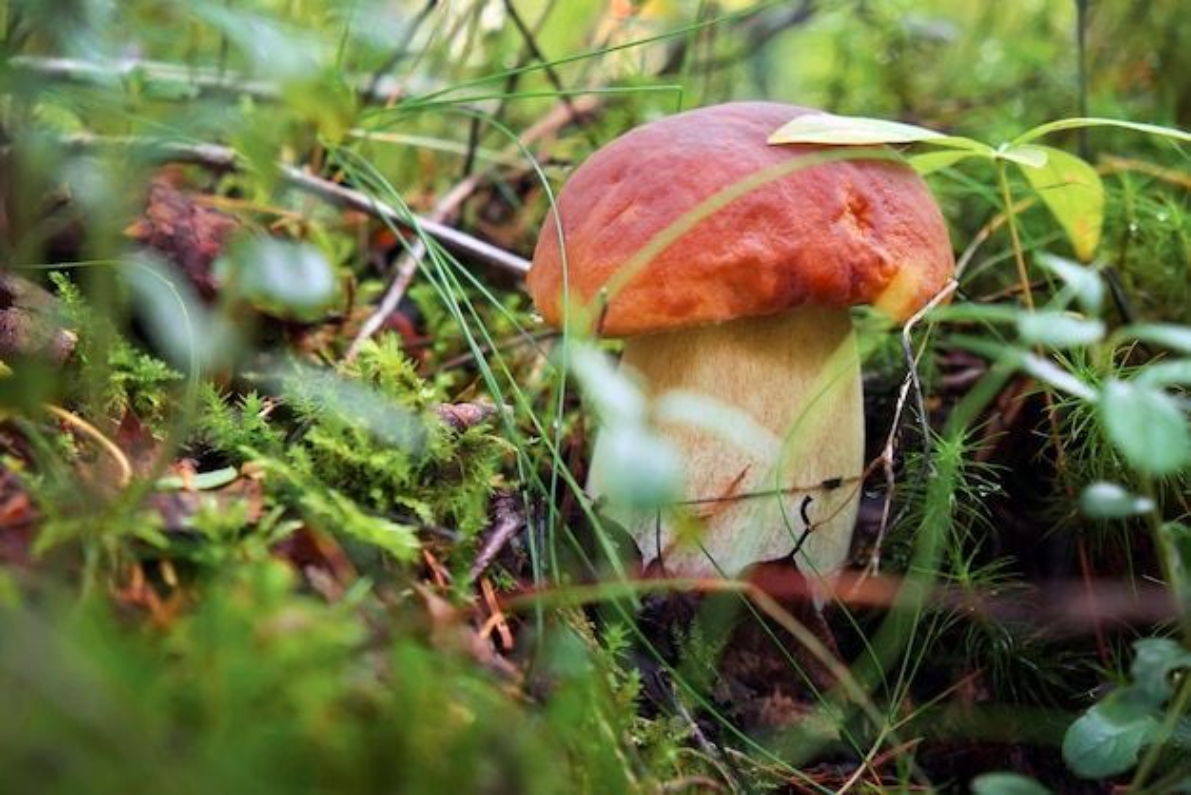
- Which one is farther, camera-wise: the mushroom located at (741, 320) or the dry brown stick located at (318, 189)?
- The dry brown stick is deeper.
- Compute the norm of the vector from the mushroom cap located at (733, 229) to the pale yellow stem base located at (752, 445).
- Roughly 57 mm.
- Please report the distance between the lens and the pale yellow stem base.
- Roughly 310 mm.
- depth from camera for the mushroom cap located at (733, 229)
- Estimated at 276 mm.
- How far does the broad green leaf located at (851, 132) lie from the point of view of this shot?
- 281 mm from the camera.
